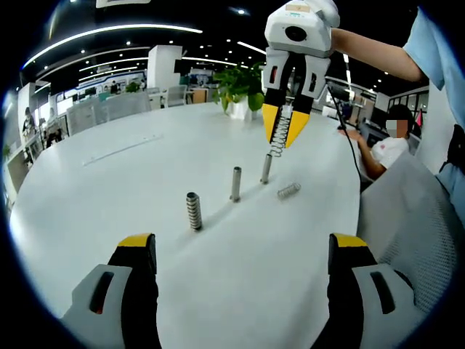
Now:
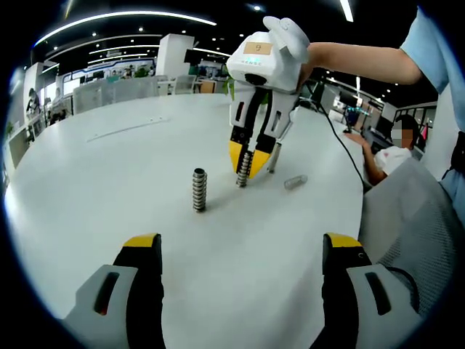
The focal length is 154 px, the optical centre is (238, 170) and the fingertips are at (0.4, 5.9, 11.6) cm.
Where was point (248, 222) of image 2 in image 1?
[245, 236]
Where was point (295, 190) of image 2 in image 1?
[290, 199]
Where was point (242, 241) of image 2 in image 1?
[239, 255]
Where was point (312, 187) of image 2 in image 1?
[307, 193]
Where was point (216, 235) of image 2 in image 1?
[214, 252]
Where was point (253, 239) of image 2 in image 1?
[250, 252]
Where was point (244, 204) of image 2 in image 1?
[240, 218]
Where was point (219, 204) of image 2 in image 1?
[216, 221]
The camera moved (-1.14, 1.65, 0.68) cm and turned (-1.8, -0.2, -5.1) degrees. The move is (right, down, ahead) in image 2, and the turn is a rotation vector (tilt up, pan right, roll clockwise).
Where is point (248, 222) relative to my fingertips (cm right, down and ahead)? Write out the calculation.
Same point in image 1: (245, 236)
Lens distortion: small
Corrected for the turn = (245, 236) rotated by (1.8, 0.2, 5.1) degrees = (240, 231)
Parallax in y = 231 - 222 = 9 px, too small to triangulate
Depth by eye ≈ 18.4 cm
Right of the camera ≈ 1.3 cm
Down from the camera ≈ 6.5 cm
From the fingertips = (right, down, depth) - fingertips = (1.3, 6.5, 18.4) - (0.4, 5.9, 11.6) = (0.9, 0.6, 6.8) cm
Between the fingers? no
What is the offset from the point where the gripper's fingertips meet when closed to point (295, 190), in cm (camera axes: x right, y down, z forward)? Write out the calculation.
Same point in image 1: (290, 199)
Lens distortion: small
Corrected for the turn = (290, 199) rotated by (1.8, 0.2, 5.1) degrees = (288, 199)
Parallax in y = 199 - 190 = 9 px, too small to triangulate
Depth by eye ≈ 25.4 cm
Right of the camera ≈ 9.9 cm
Down from the camera ≈ 3.5 cm
From the fingertips = (right, down, depth) - fingertips = (9.9, 3.5, 25.4) - (0.4, 5.9, 11.6) = (9.5, -2.4, 13.8) cm
Between the fingers? no
